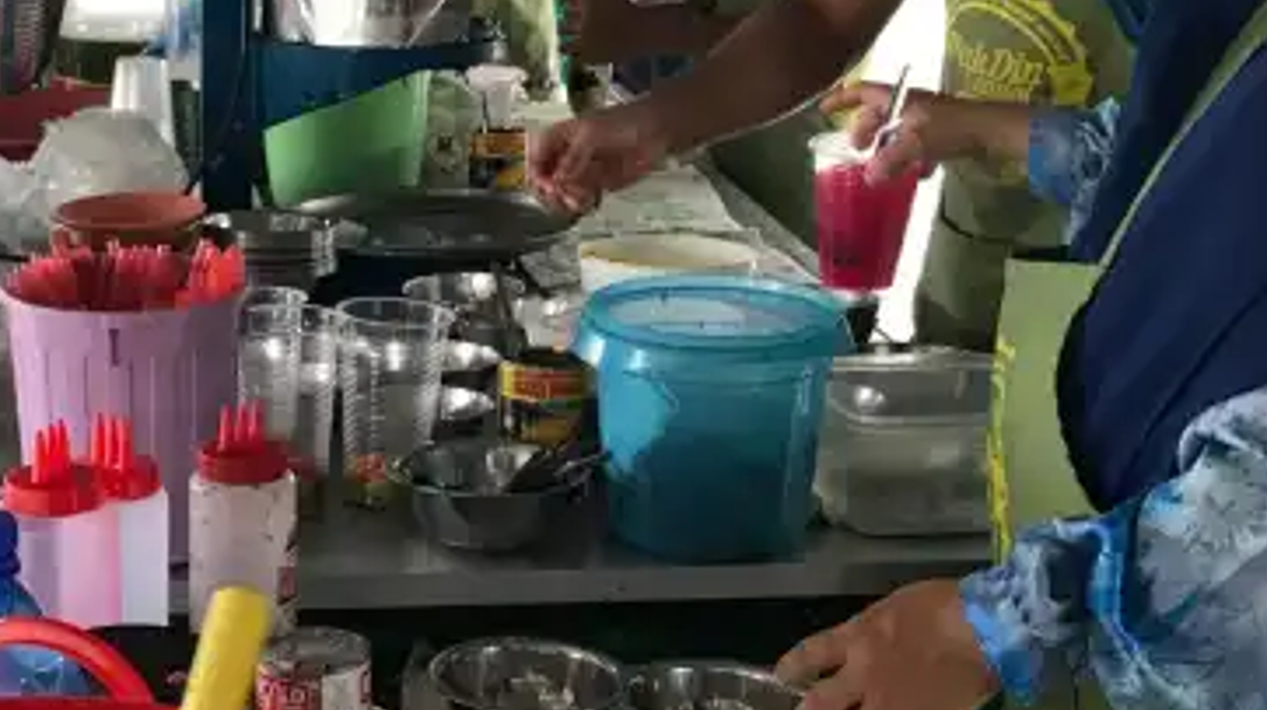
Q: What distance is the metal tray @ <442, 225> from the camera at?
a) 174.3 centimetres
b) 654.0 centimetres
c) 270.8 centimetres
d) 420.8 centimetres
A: c)
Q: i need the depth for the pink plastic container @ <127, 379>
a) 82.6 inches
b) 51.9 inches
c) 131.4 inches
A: a)
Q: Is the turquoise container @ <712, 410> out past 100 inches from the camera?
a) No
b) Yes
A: a)
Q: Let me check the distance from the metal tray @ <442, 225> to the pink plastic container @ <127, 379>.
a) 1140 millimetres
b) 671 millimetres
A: b)
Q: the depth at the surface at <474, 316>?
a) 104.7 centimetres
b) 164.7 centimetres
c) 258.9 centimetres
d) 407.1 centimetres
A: c)
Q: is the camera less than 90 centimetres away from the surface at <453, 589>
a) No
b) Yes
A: a)
